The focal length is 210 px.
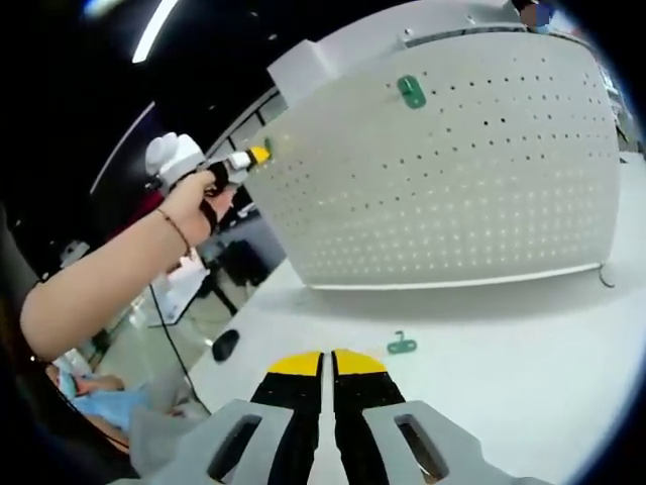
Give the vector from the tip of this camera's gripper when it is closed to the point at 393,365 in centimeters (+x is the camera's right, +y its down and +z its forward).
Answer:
(8.4, 11.0, 14.0)

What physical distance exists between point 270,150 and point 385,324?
1.196 feet

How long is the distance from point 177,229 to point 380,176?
27.7cm

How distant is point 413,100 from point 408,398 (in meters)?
0.374

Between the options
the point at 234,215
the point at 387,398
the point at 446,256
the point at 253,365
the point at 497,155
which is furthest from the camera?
the point at 234,215

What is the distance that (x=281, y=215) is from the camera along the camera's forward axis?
0.431 metres

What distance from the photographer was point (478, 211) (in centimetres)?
24.1

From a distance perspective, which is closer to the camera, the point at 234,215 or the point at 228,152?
the point at 234,215

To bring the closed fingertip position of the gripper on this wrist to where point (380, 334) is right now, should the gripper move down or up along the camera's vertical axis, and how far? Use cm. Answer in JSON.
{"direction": "down", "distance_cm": 8.4}

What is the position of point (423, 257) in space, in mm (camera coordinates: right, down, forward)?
(161, 11, 332)

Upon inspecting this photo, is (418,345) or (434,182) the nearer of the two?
(434,182)

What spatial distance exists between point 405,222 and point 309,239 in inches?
7.90

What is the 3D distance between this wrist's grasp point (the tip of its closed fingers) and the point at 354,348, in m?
0.231

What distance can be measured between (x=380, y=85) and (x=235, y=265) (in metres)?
2.786

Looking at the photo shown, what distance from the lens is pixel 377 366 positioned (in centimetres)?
8.5

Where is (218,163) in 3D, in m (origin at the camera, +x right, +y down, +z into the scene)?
(-0.147, -0.119, 0.246)

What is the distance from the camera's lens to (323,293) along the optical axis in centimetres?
49.9

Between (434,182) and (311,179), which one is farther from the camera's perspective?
(311,179)

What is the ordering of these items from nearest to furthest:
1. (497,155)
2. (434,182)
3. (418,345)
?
(497,155)
(434,182)
(418,345)

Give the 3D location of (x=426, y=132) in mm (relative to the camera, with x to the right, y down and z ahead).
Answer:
(124, -147, 217)

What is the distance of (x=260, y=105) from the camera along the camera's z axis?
3166 mm

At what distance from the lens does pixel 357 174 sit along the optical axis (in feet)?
0.986

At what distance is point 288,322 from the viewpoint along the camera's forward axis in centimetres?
46.1

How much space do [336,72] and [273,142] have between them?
103.82 inches

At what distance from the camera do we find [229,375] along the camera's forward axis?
0.379m

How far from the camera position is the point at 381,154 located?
26.5 centimetres

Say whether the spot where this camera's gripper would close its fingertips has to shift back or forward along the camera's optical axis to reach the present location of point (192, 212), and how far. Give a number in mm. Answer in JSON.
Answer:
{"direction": "forward", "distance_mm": 96}
